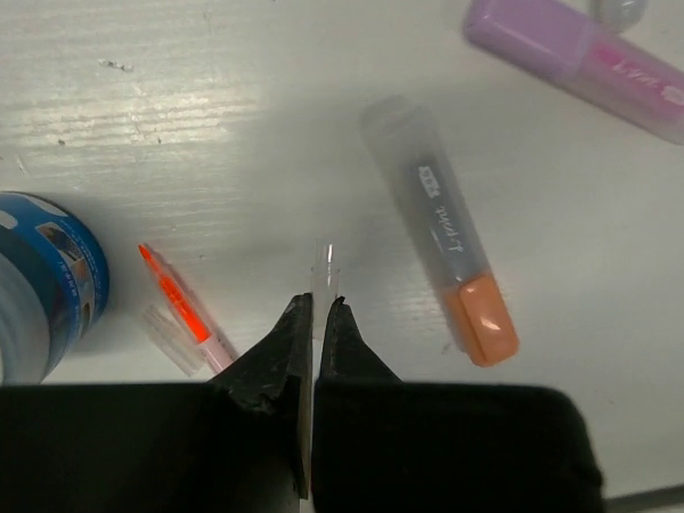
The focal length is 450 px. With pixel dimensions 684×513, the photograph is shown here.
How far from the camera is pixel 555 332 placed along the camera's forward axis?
0.704ft

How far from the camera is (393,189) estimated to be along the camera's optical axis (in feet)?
0.596

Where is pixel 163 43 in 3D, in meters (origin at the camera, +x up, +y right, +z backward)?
(0.075, -0.063, -0.158)

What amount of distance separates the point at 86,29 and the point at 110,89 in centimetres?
2.0

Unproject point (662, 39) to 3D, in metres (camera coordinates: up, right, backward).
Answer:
(0.090, 0.134, -0.186)

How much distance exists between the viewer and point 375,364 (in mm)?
90

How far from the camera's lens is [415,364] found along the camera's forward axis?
0.679 ft

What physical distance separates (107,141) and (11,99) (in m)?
0.033

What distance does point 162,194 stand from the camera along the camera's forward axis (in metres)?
0.171

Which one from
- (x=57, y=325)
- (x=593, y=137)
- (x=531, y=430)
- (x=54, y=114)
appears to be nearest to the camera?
(x=531, y=430)

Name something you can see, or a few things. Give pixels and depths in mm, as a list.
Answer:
- thin orange pen (187, 308): 179 mm
- orange-capped marker (445, 241): 181 mm

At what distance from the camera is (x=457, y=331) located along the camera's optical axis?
0.205 metres

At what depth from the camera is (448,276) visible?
186 mm

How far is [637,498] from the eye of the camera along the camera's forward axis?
252mm

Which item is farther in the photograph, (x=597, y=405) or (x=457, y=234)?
(x=597, y=405)

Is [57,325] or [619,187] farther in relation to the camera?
[619,187]

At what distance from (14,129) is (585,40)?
0.210m

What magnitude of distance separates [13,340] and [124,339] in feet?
0.240
